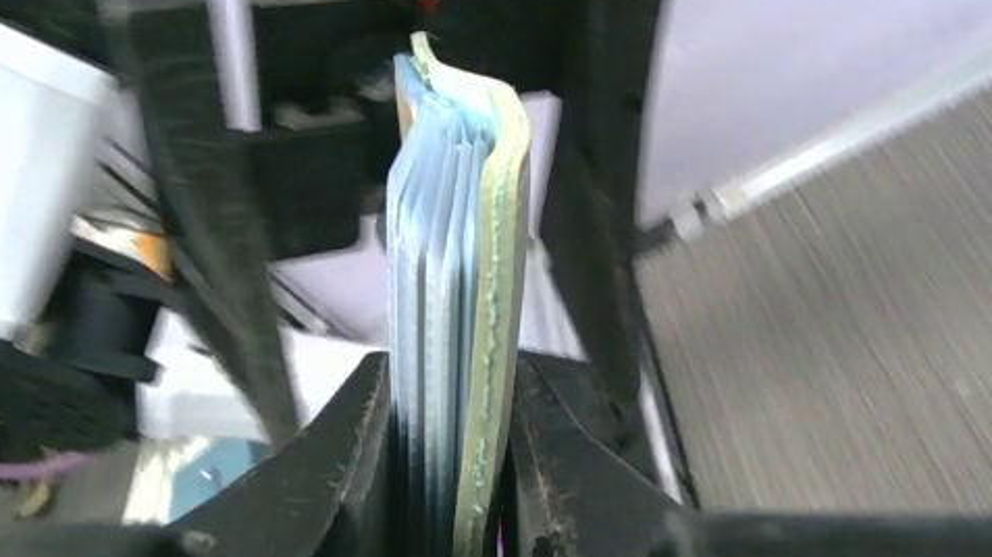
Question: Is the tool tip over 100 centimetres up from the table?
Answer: No

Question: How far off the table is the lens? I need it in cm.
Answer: ~49.4 centimetres

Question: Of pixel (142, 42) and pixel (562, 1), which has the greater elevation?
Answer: Pixel (142, 42)

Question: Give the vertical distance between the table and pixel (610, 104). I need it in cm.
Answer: ~36.7 centimetres

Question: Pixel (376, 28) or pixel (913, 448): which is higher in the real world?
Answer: Pixel (376, 28)

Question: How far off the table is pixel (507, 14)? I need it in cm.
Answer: ~39.8 centimetres

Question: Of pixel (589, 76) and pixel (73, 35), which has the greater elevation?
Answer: Pixel (73, 35)

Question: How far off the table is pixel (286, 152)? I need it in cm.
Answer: ~40.7 centimetres

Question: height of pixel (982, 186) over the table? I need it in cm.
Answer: ~0.0 centimetres

